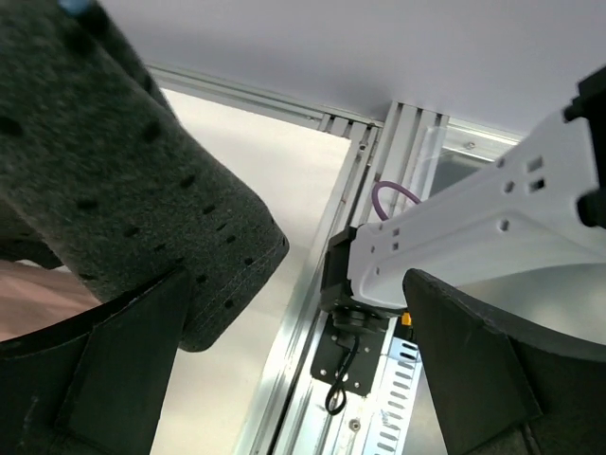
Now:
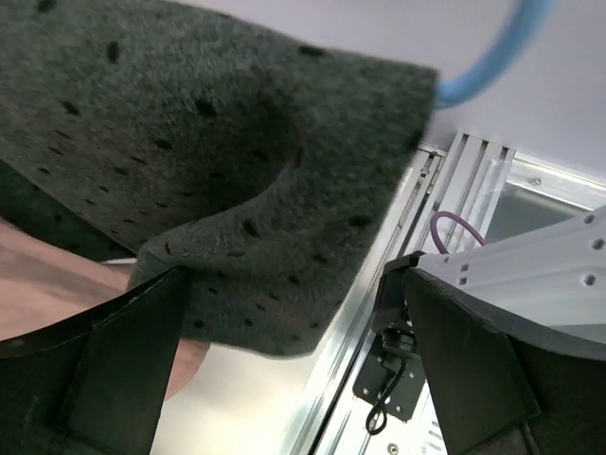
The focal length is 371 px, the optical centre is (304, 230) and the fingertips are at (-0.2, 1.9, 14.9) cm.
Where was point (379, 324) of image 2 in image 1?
[327, 303]
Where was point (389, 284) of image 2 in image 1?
[333, 261]
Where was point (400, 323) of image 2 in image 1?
[344, 299]
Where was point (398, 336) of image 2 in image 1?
[348, 312]
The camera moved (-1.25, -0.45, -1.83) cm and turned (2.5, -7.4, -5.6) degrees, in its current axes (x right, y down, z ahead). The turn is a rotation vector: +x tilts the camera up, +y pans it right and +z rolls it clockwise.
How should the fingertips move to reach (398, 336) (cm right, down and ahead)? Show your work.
Match in image 1: (348, 312)
Lens distortion: small
Without the rotation = (348, 312) rotated by (-2.5, 7.4, 5.6) degrees = (389, 338)
Parallax in x = 389 − 398 = -9 px, too small to triangulate
Estimated depth ≈ 32.9 cm
Right of the camera = (x − centre x) × depth ÷ focal length = (398 − 304) × 32.9 ÷ 371 = 8.3 cm
Down from the camera = (y − centre y) × depth ÷ focal length = (336 − 230) × 32.9 ÷ 371 = 9.4 cm
Offset = (right, down, depth) − fingertips = (8.3, 9.4, 32.9) − (-0.2, 1.9, 14.9) = (8.5, 7.5, 18.0) cm
Between the fingers? no
